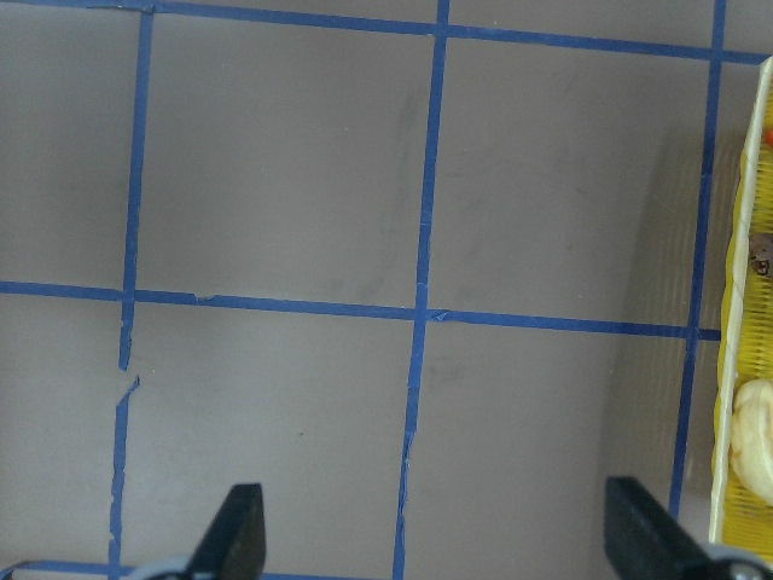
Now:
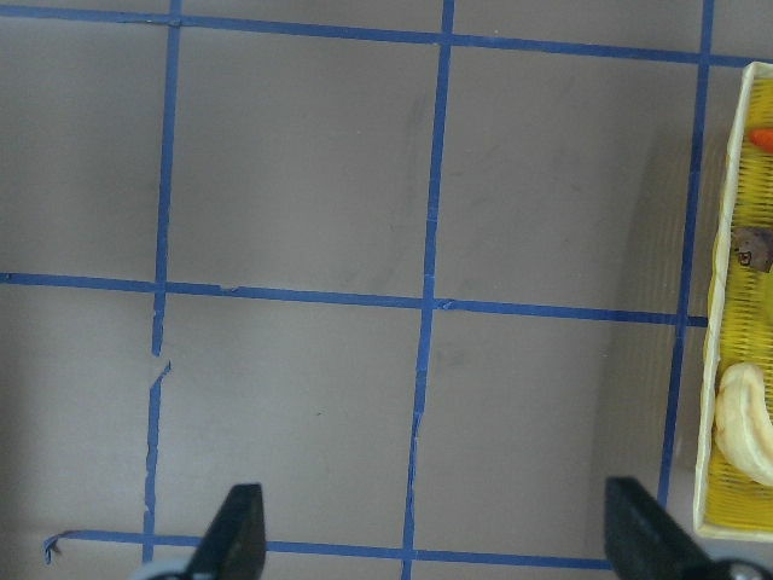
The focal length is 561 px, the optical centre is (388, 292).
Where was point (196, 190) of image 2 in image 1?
[169, 190]
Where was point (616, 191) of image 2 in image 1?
[623, 195]
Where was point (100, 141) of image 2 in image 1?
[65, 136]
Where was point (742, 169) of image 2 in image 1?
[758, 172]
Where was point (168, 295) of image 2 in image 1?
[137, 304]
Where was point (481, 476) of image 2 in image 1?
[477, 502]
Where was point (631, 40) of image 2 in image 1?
[638, 34]
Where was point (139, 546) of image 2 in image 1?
[104, 577]
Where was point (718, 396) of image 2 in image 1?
[733, 416]
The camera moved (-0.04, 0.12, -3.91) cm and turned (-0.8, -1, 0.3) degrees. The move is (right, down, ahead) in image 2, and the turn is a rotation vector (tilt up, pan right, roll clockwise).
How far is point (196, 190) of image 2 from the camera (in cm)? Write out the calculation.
Match in image 1: (169, 190)
Lens distortion: small
Corrected for the turn = (169, 190) rotated by (0.8, 1, -0.3) degrees = (179, 184)
Shift in x = 179 - 196 = -17 px
Pixels from centre = 179 - 388 = -209 px
Depth = (focal length * move right - pixels from centre * move ahead) / shift = (561 * (-0.04) - (-209) * (-3.91)) / (-17) = (-22.44 - 817.19) / (-17) = -839.63 / (-17) = 49.4 cm
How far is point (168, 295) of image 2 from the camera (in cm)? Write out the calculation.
Match in image 1: (137, 304)
Lens distortion: small
Corrected for the turn = (137, 304) rotated by (0.8, 1, -0.3) degrees = (149, 297)
Shift in x = 149 - 168 = -19 px
Pixels from centre = 149 - 388 = -239 px
Depth = (focal length * move right - pixels from centre * move ahead) / shift = (561 * (-0.04) - (-239) * (-3.91)) / (-19) = (-22.44 - 934.49) / (-19) = -956.93 / (-19) = 50.4 cm
